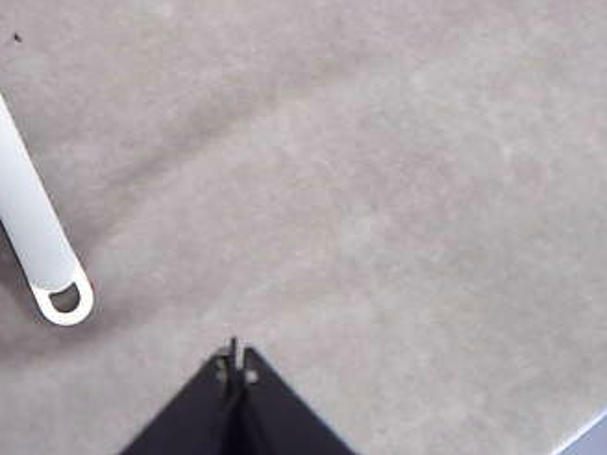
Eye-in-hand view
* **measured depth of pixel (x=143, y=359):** 305 mm
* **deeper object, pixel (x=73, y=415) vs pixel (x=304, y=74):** Pixel (x=304, y=74)
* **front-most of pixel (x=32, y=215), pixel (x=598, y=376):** Pixel (x=32, y=215)
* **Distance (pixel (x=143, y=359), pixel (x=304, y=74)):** 145 mm
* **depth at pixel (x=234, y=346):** 295 mm
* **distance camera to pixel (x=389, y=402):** 330 mm
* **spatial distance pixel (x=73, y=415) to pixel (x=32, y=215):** 72 mm
